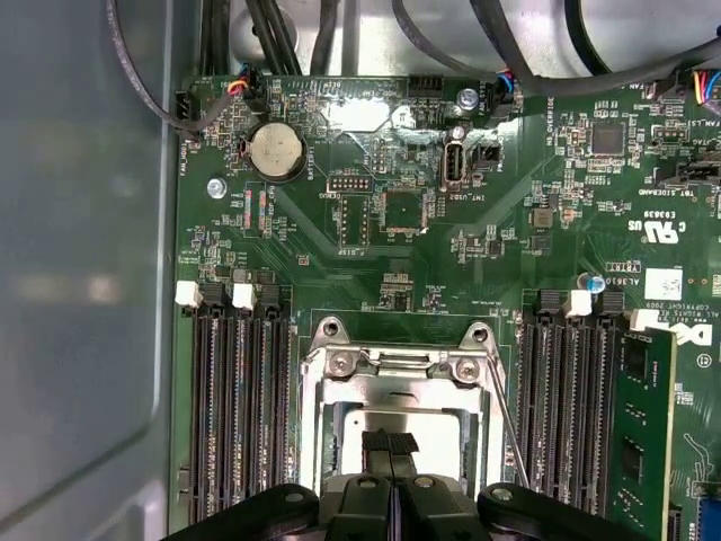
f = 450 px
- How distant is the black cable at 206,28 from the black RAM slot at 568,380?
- 20.1 cm
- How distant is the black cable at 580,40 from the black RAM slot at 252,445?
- 20.0 cm
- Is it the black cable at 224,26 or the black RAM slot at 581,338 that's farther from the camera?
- The black cable
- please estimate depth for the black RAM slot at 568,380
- 16.2 cm
